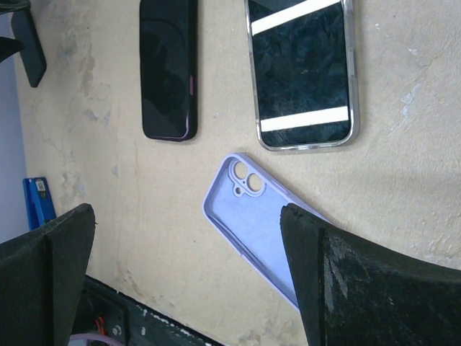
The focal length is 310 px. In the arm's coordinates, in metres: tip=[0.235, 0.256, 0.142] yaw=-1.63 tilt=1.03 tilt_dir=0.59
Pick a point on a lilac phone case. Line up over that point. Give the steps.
Lilac phone case: at (241, 209)
Going straight down, the gripper lands at: (309, 181)
Gap right in the image ≈ -0.061 m
Gap up in the image ≈ -0.032 m
Image right, in the arm's axes = (cos(yaw), sin(yaw)) = (cos(-1.63), sin(-1.63)) = (-0.059, -0.998)
Image up, in the arm's axes = (-sin(yaw), cos(yaw)) = (0.998, -0.059)
Move = gap right × image right + gap up × image up = -0.061 × (-0.059, -0.998) + (-0.032) × (0.998, -0.059) = (-0.028, 0.063) m
Target = tip + move = (0.235, 0.256) + (-0.028, 0.063) = (0.207, 0.319) m
Length of the move = √((-0.028)² + 0.063²) = 0.069 m
Already lined up (within 0.02 m)? 0.069 ≥ 0.02, so no
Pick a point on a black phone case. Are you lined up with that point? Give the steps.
Black phone case: at (192, 16)
Going straight down, the gripper lands at: (309, 181)
Gap right in the image ≈ -0.112 m
Gap up in the image ≈ 0.145 m
Image right, in the arm's axes = (cos(yaw), sin(yaw)) = (cos(-1.63), sin(-1.63)) = (-0.059, -0.998)
Image up, in the arm's axes = (-sin(yaw), cos(yaw)) = (0.998, -0.059)
Move = gap right × image right + gap up × image up = -0.112 × (-0.059, -0.998) + 0.145 × (0.998, -0.059) = (0.151, 0.103) m
Target = tip + move = (0.235, 0.256) + (0.151, 0.103) = (0.386, 0.359) m
Length of the move = √(0.151² + 0.103²) = 0.183 m
Lined up (within 0.02 m)? 0.183 ≥ 0.02, so no
